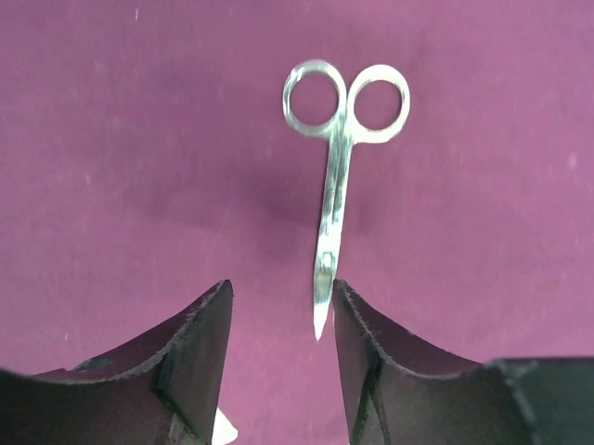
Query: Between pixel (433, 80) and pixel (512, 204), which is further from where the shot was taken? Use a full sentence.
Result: Of pixel (512, 204) and pixel (433, 80), the one farther from the camera is pixel (512, 204).
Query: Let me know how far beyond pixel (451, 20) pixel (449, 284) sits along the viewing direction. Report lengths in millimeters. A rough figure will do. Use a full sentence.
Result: Seen from the camera, pixel (449, 284) lies further off than pixel (451, 20) by about 52 mm.
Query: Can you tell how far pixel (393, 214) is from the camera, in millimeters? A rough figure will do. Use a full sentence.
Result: Pixel (393, 214) lies at roughly 174 mm from the camera.
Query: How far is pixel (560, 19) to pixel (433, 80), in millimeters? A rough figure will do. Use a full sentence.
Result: Taking depth into account, pixel (560, 19) and pixel (433, 80) are 51 mm apart.
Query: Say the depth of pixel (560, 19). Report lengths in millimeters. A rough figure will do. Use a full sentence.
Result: The distance between the lens and pixel (560, 19) is 139 mm.
